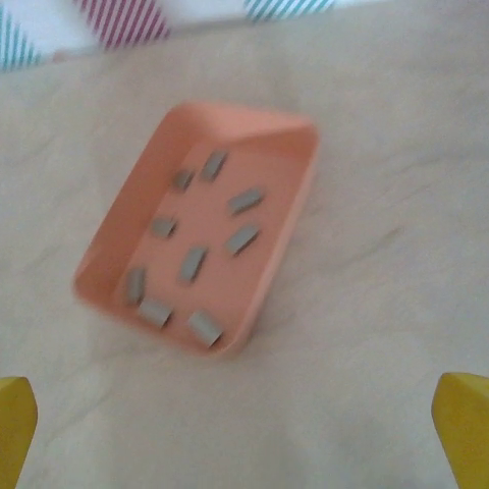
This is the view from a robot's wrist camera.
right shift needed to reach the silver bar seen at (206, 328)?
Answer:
no
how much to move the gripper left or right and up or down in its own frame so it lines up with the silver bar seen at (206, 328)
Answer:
left: 2 centimeters; down: 10 centimeters
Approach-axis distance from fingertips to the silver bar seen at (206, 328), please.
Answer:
16 centimeters
